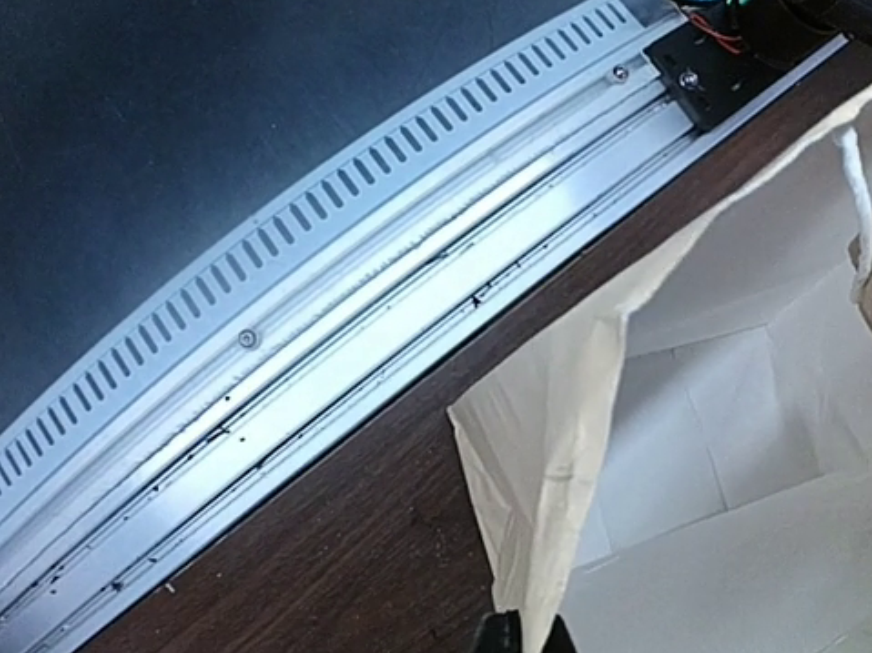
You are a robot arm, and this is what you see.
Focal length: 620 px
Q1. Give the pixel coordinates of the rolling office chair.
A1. Not in view

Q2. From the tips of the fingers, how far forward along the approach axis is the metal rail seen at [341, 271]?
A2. 0.247 meters

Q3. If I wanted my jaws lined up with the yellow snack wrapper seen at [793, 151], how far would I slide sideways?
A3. Not in the image

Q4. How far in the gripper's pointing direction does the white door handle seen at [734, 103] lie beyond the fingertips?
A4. White door handle not found

